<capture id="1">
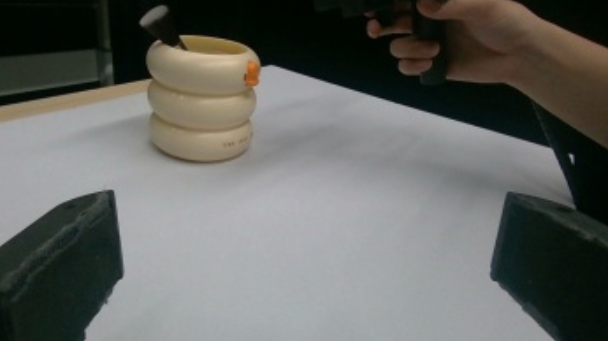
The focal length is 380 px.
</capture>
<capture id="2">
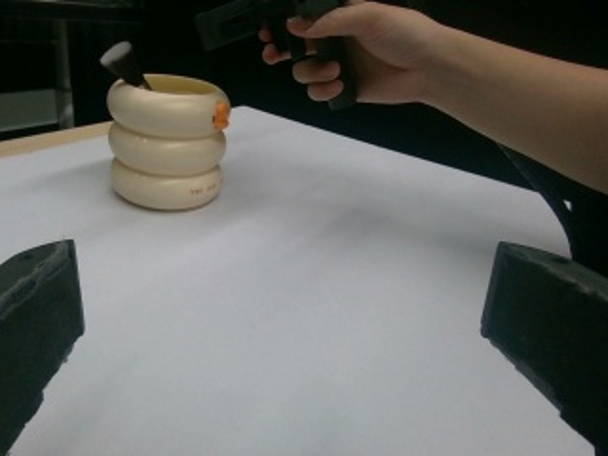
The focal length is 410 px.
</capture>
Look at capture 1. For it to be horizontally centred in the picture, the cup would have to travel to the right.
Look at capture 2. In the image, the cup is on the left.
